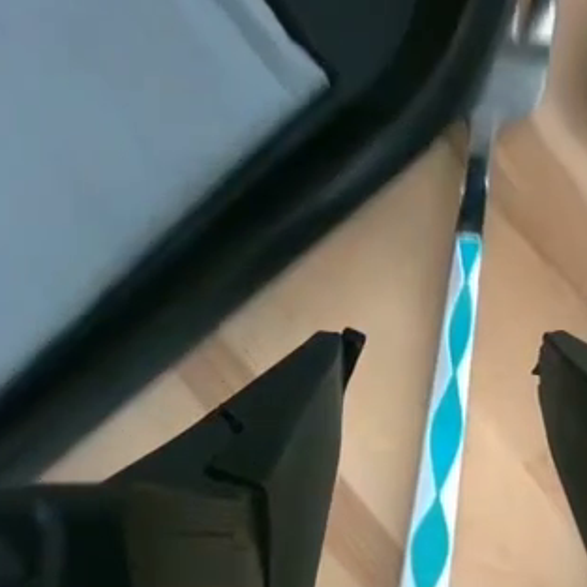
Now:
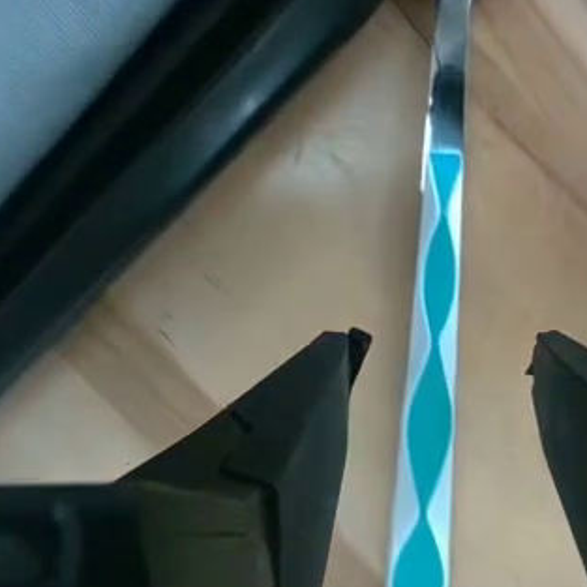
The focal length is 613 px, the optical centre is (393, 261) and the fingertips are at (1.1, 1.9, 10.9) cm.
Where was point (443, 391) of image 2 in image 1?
[458, 408]
